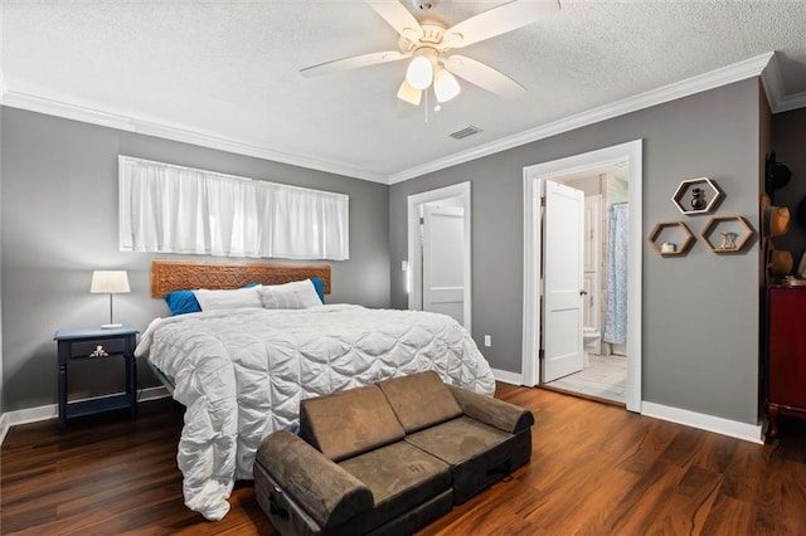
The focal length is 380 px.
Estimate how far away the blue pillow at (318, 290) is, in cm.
452.3
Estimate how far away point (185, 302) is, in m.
3.47
